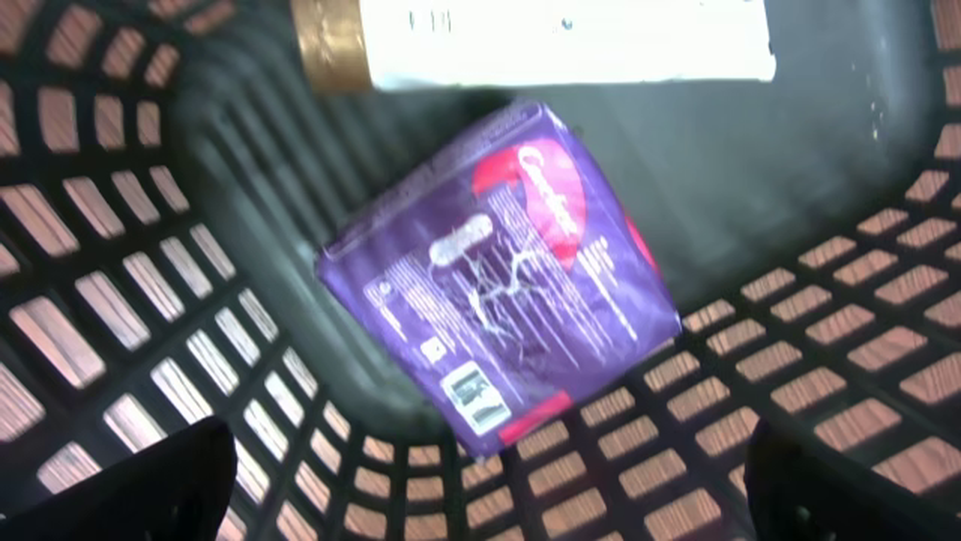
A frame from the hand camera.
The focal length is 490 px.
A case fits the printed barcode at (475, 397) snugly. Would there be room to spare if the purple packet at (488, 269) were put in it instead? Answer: No
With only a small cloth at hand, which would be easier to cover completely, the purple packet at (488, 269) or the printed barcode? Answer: The printed barcode
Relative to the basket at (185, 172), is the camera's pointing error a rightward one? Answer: Yes
